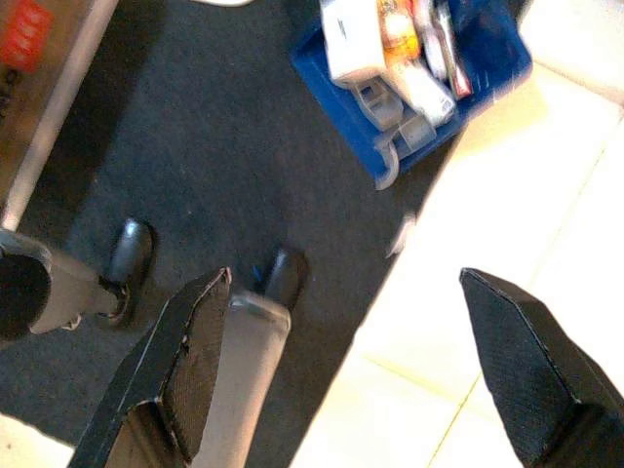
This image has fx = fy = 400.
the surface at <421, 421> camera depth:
29.3 in.
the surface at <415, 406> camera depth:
29.1 in.
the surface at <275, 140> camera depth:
26.2 in.
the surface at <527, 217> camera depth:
27.0 in.
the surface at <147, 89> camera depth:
26.1 in.
